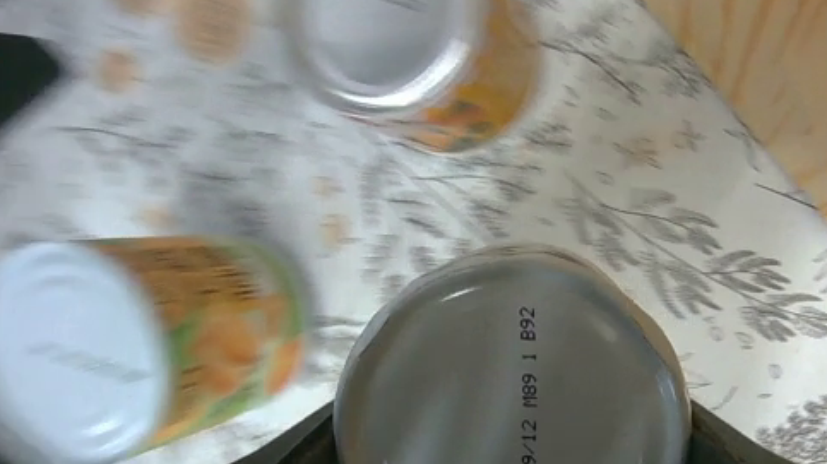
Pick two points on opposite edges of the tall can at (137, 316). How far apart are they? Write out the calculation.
Real span ≈ 7.0 cm
Endpoints: (135, 238), (143, 448)
Span in pixels = √((143 - 135)² + (448 - 238)²) = 210 px
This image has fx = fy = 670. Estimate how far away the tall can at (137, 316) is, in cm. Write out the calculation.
Distance = focal length × real span / span in pixels = 670 × 7.0 / 210 = 22.3 cm
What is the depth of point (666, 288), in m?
0.25
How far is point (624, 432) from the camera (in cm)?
11.4
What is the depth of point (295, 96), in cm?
27.7
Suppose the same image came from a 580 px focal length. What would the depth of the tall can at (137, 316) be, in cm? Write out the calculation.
Distance = focal length × real span / span in pixels = 580 × 7.0 / 210 = 19.3 cm
